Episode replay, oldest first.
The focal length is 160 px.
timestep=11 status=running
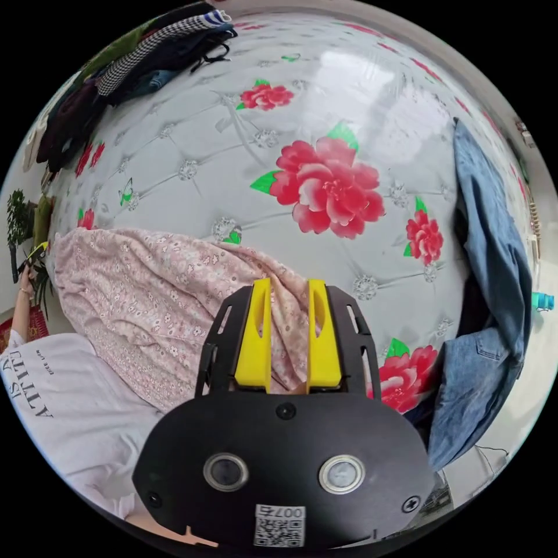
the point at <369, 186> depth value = 19.7 centimeters
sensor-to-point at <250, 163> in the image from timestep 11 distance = 20.1 centimeters
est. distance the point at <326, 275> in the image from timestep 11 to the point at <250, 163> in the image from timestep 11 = 20.2 centimeters
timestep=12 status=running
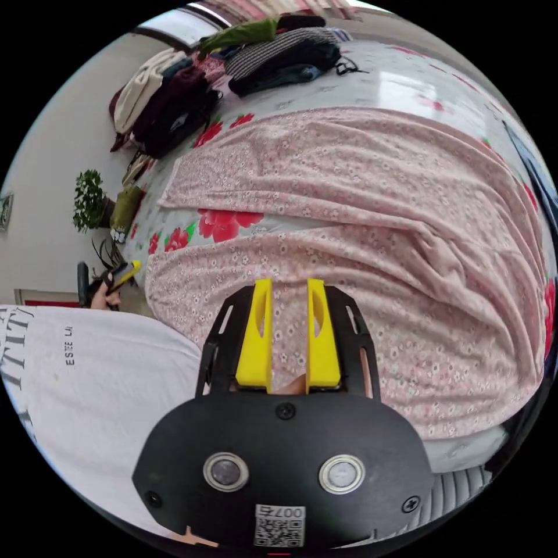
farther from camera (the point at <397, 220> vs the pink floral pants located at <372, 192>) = The pink floral pants located at <372, 192>
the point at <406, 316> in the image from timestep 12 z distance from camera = 17.5 centimeters
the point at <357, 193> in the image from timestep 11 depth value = 20.1 centimeters
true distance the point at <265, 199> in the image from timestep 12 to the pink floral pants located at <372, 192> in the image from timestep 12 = 18.4 centimeters
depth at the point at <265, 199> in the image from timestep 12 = 27.8 centimeters
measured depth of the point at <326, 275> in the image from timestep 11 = 22.4 centimeters
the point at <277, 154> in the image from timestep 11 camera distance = 19.7 centimeters
